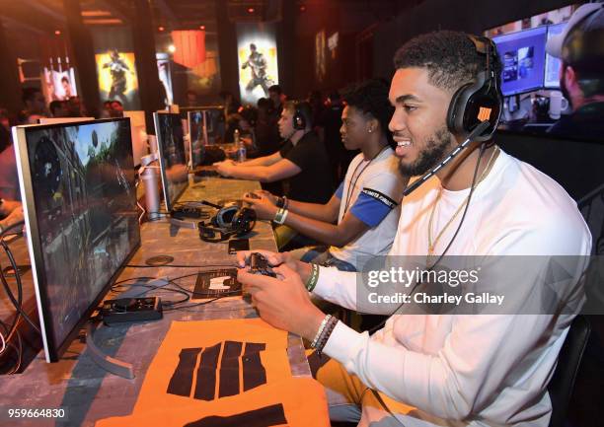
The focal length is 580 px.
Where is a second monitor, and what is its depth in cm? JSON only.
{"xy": [171, 156], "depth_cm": 181.1}
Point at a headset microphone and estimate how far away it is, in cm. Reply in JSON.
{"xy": [449, 157], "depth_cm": 101.7}
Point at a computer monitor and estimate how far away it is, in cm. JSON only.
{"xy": [76, 217], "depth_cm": 93.5}
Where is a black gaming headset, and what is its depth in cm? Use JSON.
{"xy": [478, 96], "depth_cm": 100.8}
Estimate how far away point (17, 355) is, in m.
1.056
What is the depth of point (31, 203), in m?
0.790
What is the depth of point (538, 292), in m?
0.876
